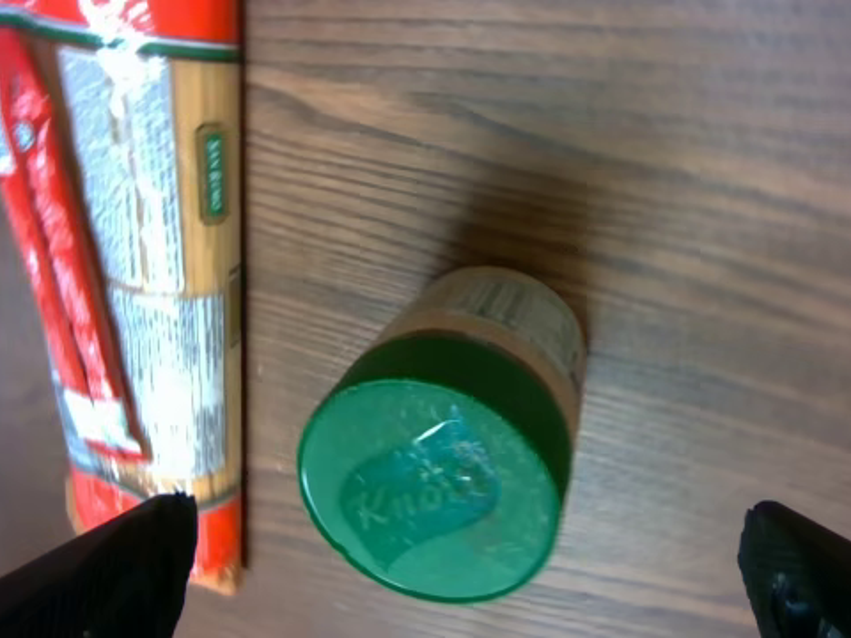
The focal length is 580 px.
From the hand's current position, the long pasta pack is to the left.
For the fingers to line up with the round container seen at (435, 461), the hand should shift 0.3 inches to the left.
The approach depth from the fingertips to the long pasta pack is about 4.3 inches.
